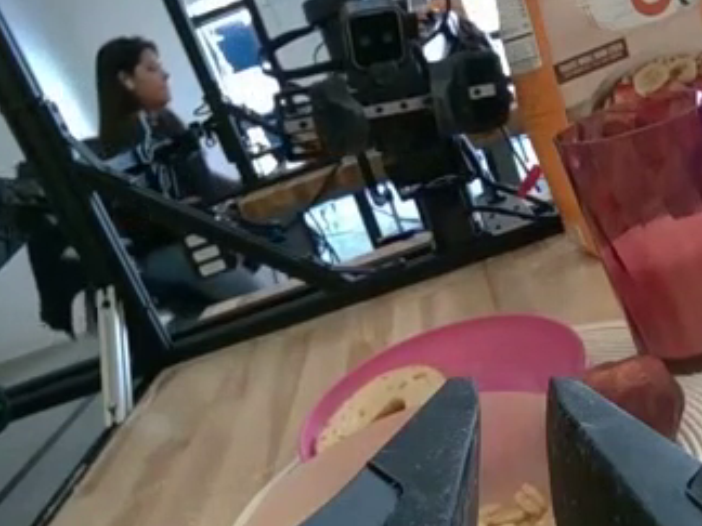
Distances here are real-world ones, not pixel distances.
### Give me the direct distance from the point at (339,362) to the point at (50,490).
The actual distance between the point at (339,362) and the point at (50,490) is close to 26.3 cm.

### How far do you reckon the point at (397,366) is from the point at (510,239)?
As the crow flies, the point at (397,366) to the point at (510,239) is 27.5 cm.

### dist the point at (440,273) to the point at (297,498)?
The vector from the point at (440,273) to the point at (297,498) has a length of 45.4 cm.

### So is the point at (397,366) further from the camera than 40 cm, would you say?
yes

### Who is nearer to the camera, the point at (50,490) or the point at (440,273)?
Between the point at (50,490) and the point at (440,273), the one that comes first in depth is the point at (50,490).

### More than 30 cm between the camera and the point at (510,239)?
yes

